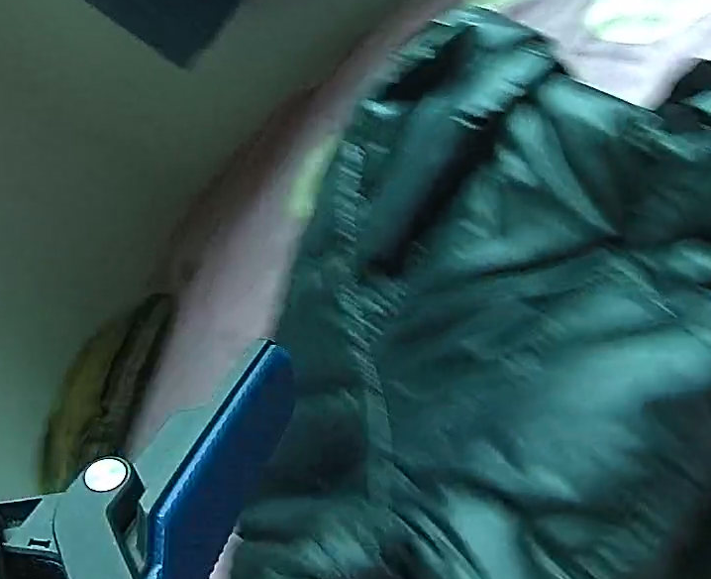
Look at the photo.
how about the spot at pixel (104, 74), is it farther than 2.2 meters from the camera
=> No
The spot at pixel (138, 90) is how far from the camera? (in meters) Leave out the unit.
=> 1.09
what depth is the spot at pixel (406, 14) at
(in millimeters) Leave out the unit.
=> 653
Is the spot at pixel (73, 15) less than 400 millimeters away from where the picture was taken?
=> No
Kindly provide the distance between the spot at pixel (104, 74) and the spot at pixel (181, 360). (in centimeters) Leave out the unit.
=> 68
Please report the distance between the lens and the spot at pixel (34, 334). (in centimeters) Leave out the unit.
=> 111
